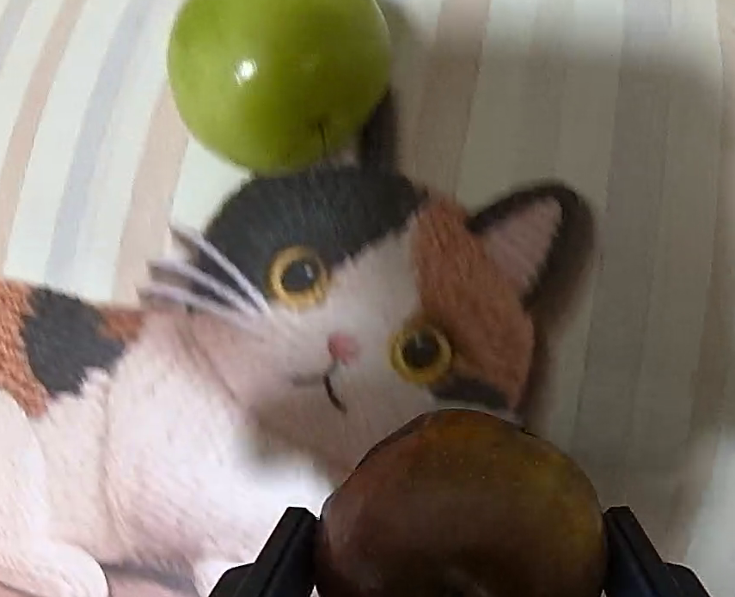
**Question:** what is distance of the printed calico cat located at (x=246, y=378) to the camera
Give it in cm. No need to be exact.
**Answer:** roughly 14 centimetres

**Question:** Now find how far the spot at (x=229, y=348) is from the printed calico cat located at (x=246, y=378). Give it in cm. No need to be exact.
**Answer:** roughly 1 centimetre

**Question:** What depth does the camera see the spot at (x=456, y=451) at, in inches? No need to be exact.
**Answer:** roughly 4 inches

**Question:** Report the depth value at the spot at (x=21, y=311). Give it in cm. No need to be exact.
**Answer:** roughly 15 centimetres

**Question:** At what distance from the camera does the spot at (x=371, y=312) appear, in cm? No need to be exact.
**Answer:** roughly 14 centimetres

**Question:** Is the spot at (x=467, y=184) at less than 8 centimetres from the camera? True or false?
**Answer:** false

